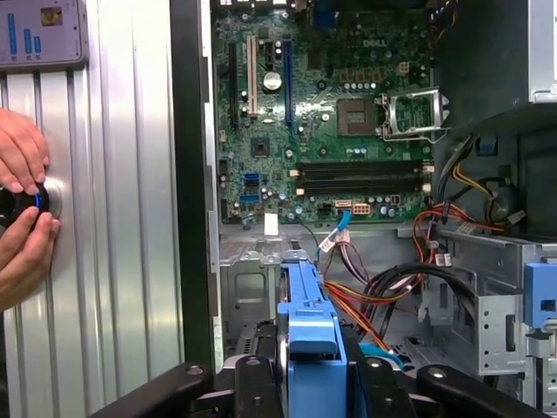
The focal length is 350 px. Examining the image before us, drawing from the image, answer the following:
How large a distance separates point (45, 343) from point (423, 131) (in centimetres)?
50.4

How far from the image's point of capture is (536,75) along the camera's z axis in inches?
9.83

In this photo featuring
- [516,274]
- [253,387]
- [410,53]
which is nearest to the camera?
[253,387]

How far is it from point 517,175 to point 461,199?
0.073 meters

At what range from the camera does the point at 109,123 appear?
0.405 meters

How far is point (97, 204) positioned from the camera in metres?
0.408

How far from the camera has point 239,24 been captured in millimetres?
383

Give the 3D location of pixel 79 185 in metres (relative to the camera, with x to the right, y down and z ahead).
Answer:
(-0.237, -0.033, 0.407)

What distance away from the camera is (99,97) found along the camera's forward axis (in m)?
0.403

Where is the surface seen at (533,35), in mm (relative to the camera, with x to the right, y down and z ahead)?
(186, -130, 249)

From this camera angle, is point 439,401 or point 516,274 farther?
point 516,274

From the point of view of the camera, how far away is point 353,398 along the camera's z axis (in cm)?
11.1

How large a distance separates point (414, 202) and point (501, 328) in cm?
17.2

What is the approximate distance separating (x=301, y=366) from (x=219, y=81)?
13.54 inches

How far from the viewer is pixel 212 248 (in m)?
0.243

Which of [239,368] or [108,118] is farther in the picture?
[108,118]

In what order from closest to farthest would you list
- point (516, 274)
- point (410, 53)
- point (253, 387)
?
point (253, 387)
point (516, 274)
point (410, 53)

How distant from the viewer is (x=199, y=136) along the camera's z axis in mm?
234

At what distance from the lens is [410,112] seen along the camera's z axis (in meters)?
0.389

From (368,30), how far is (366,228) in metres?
0.225

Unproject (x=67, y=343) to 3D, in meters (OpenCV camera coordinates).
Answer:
(-0.255, 0.157, 0.411)

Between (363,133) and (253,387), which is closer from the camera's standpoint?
(253,387)

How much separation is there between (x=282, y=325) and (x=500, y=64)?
0.933 ft
